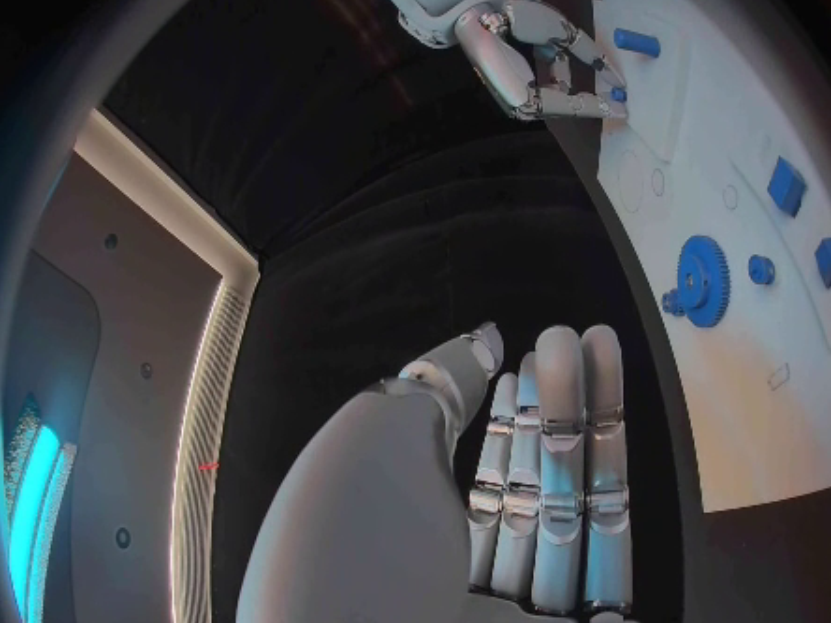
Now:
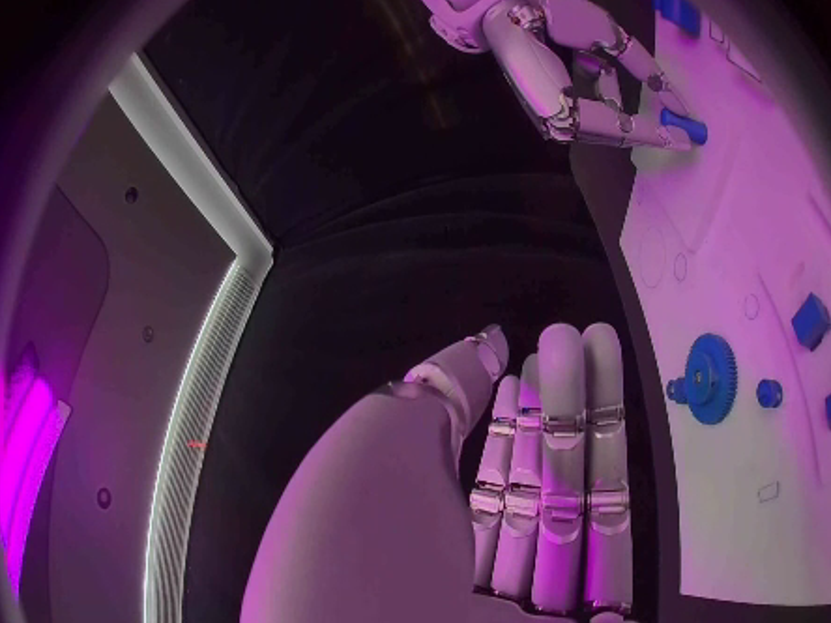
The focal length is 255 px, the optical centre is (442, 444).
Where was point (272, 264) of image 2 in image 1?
[259, 277]
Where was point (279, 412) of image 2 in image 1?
[284, 417]
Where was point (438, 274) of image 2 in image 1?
[424, 249]
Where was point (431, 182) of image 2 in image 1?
[406, 163]
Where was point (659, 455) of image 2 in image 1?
[664, 376]
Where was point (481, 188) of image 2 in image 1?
[457, 158]
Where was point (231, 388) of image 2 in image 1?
[234, 405]
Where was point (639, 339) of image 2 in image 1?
[629, 267]
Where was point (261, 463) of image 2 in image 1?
[272, 470]
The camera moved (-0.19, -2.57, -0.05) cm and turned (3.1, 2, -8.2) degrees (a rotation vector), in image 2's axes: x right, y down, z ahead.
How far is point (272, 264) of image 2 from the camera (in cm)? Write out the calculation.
Match in image 1: (259, 277)
Lens distortion: too large to triangulate
Estimated depth ≈ 118.6 cm
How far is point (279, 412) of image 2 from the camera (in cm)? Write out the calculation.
Match in image 1: (284, 417)
Lens distortion: too large to triangulate
Estimated depth ≈ 79.2 cm
